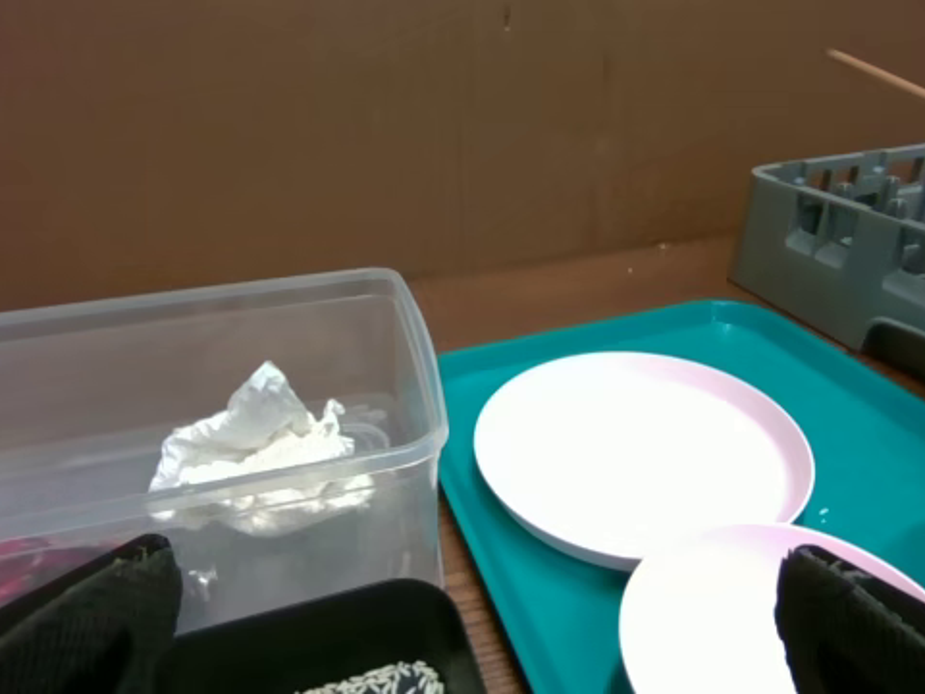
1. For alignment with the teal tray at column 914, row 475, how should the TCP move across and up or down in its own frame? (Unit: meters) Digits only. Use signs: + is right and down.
[0.243, 0.145]
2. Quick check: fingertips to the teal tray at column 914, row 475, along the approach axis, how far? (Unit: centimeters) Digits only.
21.2
